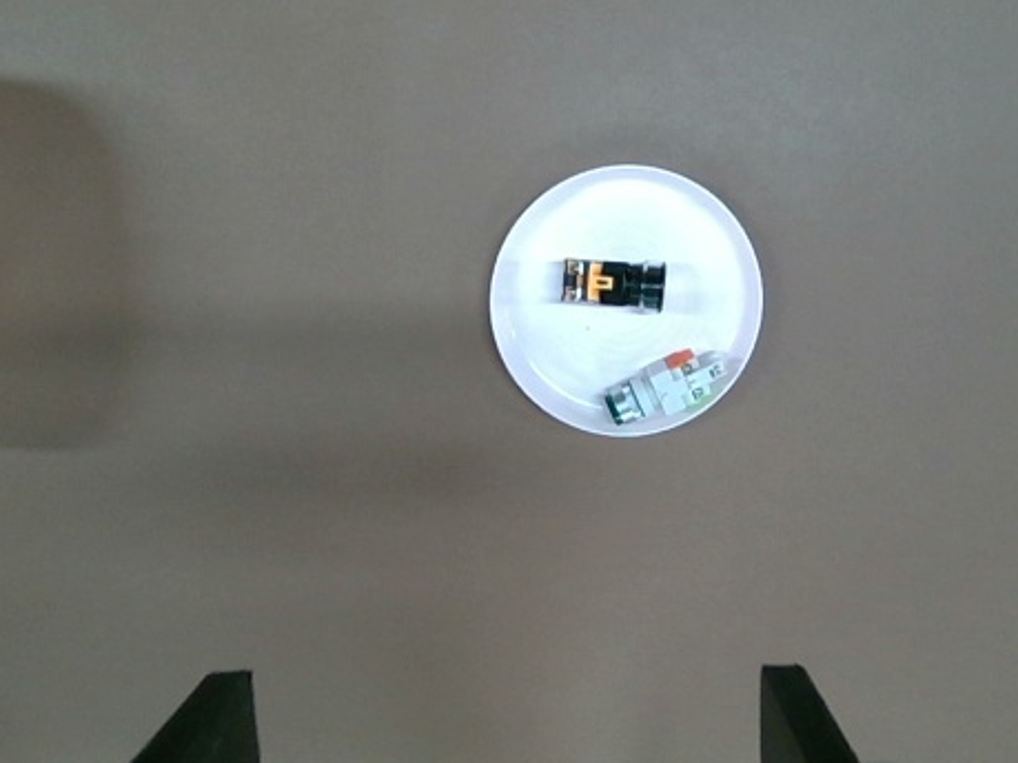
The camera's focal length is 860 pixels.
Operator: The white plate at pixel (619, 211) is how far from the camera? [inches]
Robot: Somewhere near 23.0 in.
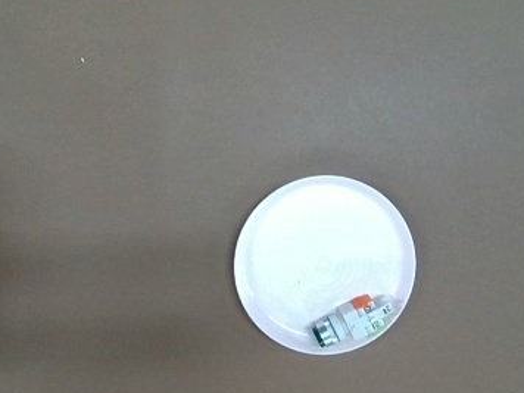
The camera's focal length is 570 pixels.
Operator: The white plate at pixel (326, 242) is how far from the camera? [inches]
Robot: Somewhere near 23.3 in.
